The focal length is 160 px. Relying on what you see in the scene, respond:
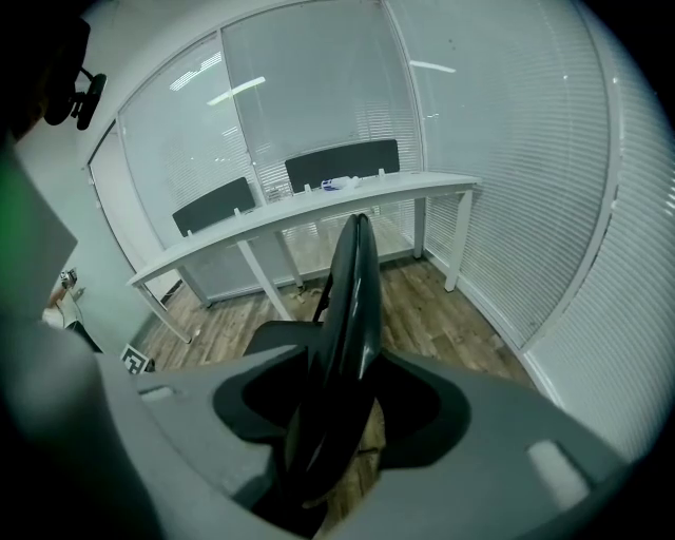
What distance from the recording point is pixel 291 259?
4.396ft

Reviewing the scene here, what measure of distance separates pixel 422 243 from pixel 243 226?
140.6cm

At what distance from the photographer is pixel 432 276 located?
115.5 cm

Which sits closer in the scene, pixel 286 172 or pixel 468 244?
pixel 468 244

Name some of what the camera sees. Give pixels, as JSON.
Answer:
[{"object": "backrest", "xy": [353, 284]}]

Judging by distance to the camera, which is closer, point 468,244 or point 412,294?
point 468,244

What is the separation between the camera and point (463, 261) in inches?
36.07

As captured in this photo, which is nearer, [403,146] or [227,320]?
[403,146]

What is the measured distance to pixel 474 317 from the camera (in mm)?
782

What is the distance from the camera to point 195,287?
1335mm

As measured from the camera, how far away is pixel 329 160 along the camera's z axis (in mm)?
947

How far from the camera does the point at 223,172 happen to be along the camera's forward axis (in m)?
0.90

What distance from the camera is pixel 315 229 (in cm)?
127.5

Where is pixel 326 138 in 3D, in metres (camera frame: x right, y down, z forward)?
(-0.090, -0.890, 0.893)

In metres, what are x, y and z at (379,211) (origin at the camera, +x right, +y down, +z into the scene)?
(0.327, -0.487, 1.255)

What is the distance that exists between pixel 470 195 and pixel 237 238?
113.3 centimetres

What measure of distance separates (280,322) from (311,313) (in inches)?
21.25

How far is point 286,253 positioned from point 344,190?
0.80 meters
